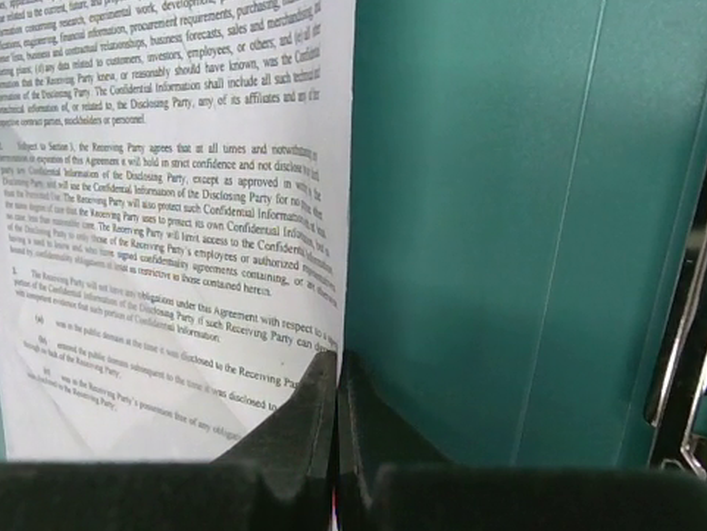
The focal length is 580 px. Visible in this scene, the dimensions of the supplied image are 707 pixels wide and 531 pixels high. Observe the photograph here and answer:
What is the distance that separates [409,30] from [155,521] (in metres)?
0.123

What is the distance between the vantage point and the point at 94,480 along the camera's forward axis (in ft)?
0.106

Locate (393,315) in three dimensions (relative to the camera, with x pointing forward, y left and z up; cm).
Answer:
(14.4, -1.0, -1.3)

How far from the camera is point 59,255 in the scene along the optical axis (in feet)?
0.686

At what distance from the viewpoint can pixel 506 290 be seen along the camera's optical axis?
129 millimetres

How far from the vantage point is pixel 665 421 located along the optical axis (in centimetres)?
11.3

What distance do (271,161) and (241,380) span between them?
0.066 meters

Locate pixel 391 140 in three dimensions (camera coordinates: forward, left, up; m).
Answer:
(0.138, -0.009, 0.029)

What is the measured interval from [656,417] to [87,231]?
0.589 feet

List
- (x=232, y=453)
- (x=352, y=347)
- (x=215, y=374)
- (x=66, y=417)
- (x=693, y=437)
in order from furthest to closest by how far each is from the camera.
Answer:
(x=66, y=417)
(x=215, y=374)
(x=352, y=347)
(x=693, y=437)
(x=232, y=453)

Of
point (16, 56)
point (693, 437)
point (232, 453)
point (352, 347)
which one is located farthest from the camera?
point (16, 56)

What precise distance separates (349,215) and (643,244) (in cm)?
6.6

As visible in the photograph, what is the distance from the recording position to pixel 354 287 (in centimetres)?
14.9

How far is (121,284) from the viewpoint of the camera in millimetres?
194

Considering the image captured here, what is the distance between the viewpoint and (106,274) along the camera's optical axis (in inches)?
7.78

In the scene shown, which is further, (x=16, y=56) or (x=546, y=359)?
(x=16, y=56)

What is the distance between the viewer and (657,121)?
109mm

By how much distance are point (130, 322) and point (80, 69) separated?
0.084 m

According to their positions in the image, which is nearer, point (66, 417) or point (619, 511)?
point (619, 511)

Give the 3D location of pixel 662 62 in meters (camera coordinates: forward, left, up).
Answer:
(0.108, -0.057, 0.037)

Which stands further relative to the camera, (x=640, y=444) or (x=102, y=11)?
(x=102, y=11)

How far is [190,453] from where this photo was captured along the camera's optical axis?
0.190m

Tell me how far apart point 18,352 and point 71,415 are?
0.125 feet
